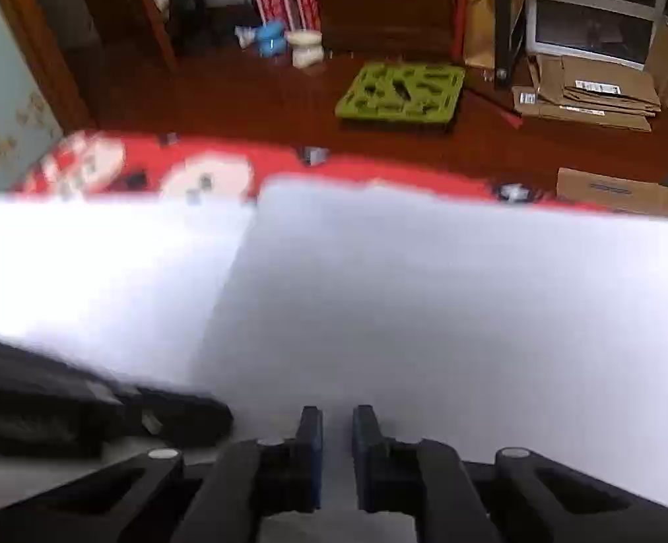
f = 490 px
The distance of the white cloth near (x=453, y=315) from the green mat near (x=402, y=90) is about 116 centimeters.
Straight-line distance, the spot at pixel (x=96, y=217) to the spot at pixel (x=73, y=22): 290 centimeters.
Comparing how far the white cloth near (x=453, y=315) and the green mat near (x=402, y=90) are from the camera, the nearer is the white cloth.
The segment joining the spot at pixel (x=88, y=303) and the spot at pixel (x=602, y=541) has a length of 25 centimeters.
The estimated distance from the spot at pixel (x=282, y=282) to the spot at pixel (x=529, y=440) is 12 centimeters.
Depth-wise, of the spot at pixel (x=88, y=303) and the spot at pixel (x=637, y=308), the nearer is the spot at pixel (x=637, y=308).
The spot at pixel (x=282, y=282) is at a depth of 22 centimeters.
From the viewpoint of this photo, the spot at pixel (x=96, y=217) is 28 centimeters away.
